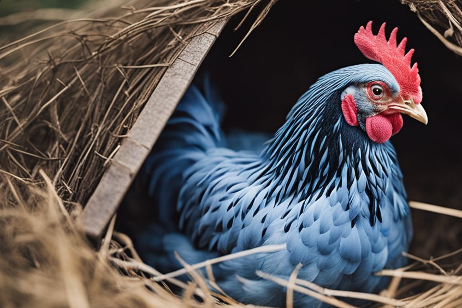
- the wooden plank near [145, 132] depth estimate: 737 millimeters
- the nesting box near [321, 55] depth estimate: 1022 millimeters
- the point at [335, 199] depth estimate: 776 millimeters
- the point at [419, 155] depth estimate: 1023 millimeters
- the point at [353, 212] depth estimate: 774 millimeters
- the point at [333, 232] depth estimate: 761 millimeters
